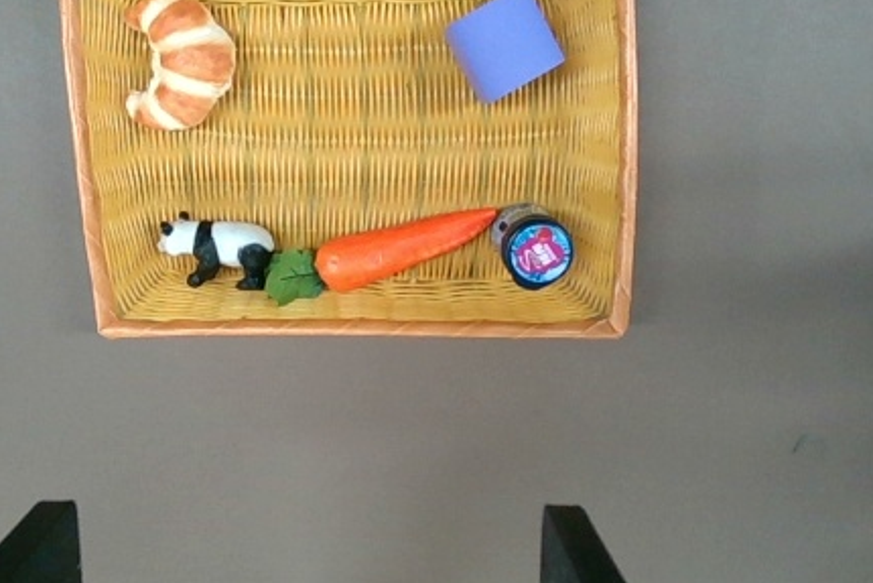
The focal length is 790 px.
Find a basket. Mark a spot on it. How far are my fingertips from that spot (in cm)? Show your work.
Where the fingertips would meet: at (310, 552), depth ≈ 16.4 cm
Basket: at (350, 124), depth ≈ 61.4 cm
Forward = object depth - fingertip depth = 61.4 - 16.4 = 45.0 cm
Right of the fingertips ≈ 0.3 cm
Down from the fingertips ≈ -16.3 cm
Total distance = √(forward² + right² + down²) = √(45.0² + 0.3² + (-16.3)²) = 47.9 cm
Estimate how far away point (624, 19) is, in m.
0.533
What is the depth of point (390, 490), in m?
0.672
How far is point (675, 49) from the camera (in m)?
0.597
